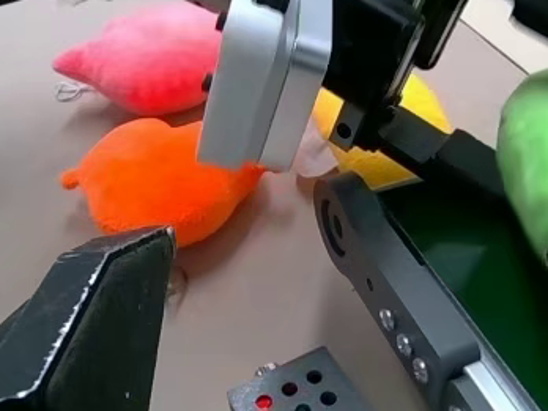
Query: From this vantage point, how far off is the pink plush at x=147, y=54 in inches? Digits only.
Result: 13.9
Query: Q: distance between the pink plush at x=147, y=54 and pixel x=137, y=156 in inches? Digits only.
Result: 3.4
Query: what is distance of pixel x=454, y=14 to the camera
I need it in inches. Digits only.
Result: 9.0
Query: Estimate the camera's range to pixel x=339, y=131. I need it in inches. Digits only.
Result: 9.7
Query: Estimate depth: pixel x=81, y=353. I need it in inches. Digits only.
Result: 2.6
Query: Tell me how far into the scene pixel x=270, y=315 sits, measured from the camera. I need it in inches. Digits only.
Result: 10.5
